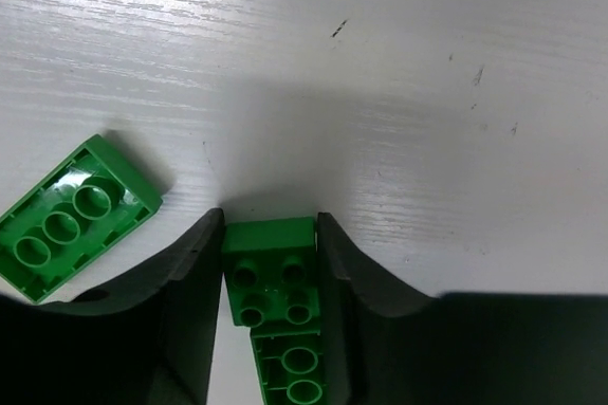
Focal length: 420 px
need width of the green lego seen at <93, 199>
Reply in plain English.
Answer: The estimated width of the green lego seen at <93, 199> is 3.1 cm.
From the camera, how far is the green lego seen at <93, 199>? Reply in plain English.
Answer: In camera coordinates, the green lego seen at <93, 199> has a depth of 14.1 cm.
